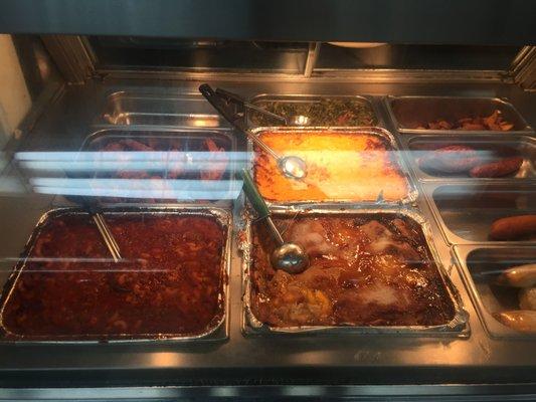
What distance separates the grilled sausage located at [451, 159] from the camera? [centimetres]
109.1 centimetres
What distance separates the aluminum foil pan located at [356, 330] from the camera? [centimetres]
82.3 centimetres
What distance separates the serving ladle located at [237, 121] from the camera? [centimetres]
112.2 centimetres
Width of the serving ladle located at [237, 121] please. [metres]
0.065 metres
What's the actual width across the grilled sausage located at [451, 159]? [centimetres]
5.1 centimetres
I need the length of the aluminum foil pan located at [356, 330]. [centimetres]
32.4 centimetres
